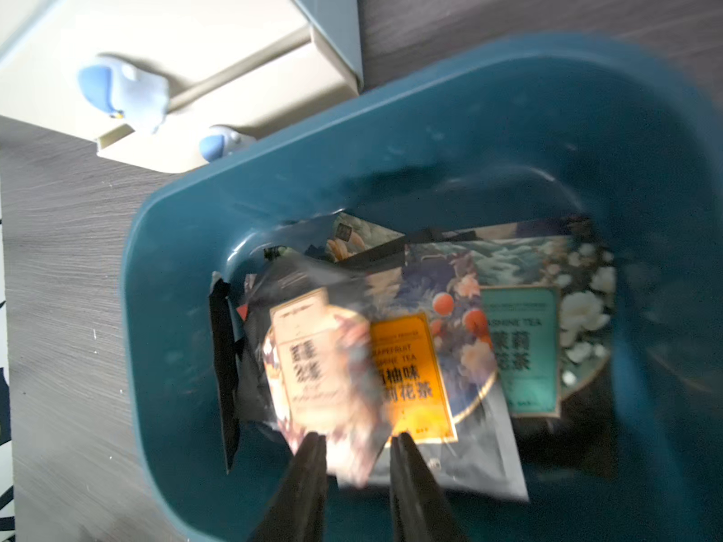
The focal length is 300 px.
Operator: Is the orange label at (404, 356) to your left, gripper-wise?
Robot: No.
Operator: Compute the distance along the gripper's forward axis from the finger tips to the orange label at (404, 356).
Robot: 0.031 m.
